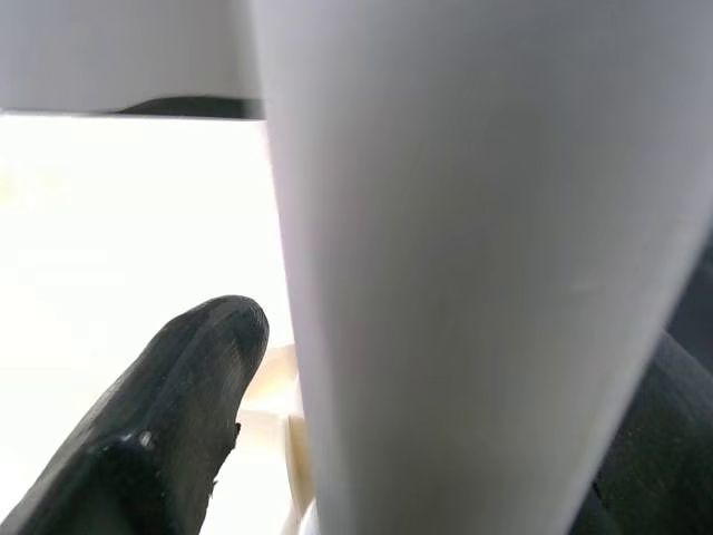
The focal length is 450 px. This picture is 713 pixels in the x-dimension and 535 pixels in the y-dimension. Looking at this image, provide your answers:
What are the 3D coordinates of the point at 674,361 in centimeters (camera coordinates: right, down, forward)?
(4.7, 1.4, 6.5)

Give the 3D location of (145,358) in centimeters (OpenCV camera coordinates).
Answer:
(-3.2, 1.5, 6.9)

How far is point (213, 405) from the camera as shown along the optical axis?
7.4 cm

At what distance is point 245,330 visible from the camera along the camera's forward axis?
0.089 m

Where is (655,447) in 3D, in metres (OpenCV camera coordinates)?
(0.044, 0.027, 0.065)

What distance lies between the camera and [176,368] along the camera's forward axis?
0.064 metres

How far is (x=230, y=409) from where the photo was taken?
8.5cm

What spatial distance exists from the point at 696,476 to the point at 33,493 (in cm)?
8.5

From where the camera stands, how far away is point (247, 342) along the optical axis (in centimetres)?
9.1

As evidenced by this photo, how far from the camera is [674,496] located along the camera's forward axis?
0.062 m

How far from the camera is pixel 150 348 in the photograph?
0.071m

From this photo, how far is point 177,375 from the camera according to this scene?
0.064m

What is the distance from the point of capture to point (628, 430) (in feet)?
0.234
